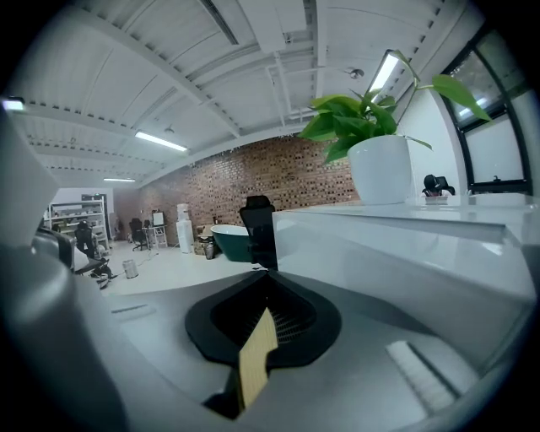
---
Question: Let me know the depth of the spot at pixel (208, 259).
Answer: 2.46 metres

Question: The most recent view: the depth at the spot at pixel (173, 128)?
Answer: 2.08 metres

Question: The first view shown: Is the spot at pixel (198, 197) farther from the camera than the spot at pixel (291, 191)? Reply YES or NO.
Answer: YES

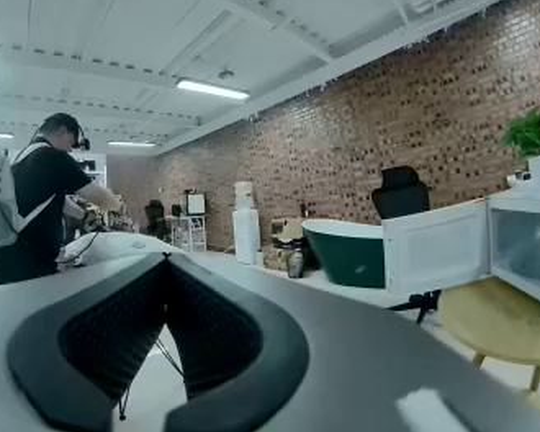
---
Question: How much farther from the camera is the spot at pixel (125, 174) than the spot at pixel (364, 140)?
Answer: 1.97 metres

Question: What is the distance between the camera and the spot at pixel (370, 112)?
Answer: 2.99 metres

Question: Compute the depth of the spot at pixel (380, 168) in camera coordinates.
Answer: 3.07 metres

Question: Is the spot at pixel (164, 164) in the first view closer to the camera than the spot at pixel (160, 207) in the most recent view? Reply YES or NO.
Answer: YES

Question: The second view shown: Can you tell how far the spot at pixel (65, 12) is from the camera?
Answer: 1.17 metres

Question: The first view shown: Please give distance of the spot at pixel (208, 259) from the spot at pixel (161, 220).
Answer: 2.59 metres

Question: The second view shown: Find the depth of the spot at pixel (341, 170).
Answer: 3.38 metres

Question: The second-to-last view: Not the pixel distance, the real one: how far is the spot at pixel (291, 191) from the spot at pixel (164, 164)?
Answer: 4.29 metres

